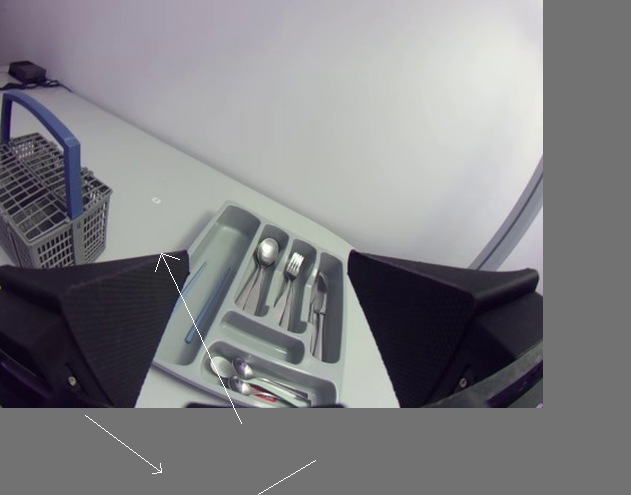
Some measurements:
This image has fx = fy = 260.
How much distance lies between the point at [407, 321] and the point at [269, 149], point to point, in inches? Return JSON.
{"result_in": 26.4}

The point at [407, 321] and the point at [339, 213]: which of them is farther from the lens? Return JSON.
{"result": "point at [339, 213]"}

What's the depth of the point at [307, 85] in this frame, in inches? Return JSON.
{"result_in": 24.1}

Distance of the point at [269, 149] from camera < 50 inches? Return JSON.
{"result": true}

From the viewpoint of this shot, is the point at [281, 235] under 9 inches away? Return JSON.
{"result": false}

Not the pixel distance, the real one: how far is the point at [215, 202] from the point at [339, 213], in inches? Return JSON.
{"result_in": 14.5}

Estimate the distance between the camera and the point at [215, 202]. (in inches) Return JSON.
{"result_in": 23.9}

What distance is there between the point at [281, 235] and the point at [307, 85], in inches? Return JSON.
{"result_in": 15.2}

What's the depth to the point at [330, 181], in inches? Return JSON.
{"result_in": 28.1}

